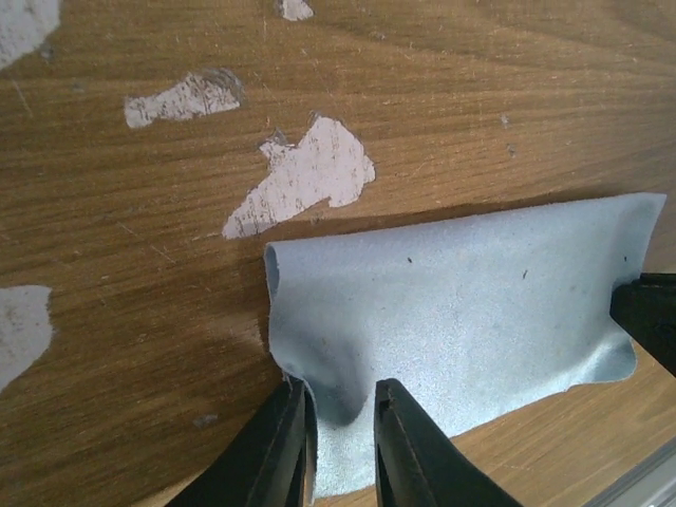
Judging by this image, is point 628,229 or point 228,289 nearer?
point 228,289

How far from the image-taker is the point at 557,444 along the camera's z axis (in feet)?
0.523

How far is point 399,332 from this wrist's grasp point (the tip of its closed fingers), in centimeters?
2.3

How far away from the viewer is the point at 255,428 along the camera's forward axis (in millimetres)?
70

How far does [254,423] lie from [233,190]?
0.042 meters

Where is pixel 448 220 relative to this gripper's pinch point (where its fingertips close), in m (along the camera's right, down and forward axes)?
(0.027, -0.043, 0.007)

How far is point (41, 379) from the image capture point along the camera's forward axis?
2.79 inches

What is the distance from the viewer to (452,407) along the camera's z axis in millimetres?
119

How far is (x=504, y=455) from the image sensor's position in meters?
0.144

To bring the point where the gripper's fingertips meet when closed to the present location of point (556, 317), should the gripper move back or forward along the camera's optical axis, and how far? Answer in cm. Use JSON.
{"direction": "forward", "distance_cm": 3.5}

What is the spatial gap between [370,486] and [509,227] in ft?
0.266

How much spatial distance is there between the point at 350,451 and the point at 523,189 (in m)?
0.083

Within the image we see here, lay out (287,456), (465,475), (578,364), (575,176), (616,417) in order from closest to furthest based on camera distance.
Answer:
1. (465,475)
2. (287,456)
3. (575,176)
4. (578,364)
5. (616,417)

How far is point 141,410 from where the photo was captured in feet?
0.264

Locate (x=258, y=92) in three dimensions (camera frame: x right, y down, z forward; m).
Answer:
(-0.014, -0.030, 0.074)

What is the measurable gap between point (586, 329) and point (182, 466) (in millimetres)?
131

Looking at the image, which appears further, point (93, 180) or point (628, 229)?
point (628, 229)

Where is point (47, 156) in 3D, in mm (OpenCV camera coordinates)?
(-44, -15, 63)

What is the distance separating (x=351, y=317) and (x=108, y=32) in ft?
0.225

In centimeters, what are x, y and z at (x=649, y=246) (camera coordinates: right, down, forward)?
(11.4, -0.4, 15.0)

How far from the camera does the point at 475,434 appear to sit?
133 millimetres

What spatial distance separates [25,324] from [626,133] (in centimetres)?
16.0

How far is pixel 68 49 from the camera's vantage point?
0.060 meters

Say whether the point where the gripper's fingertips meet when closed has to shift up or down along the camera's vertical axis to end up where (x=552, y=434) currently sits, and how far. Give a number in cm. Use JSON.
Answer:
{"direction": "down", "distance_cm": 3.3}

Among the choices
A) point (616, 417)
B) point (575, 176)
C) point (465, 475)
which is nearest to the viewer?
point (465, 475)

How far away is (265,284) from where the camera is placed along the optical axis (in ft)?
0.279

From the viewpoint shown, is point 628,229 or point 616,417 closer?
point 628,229
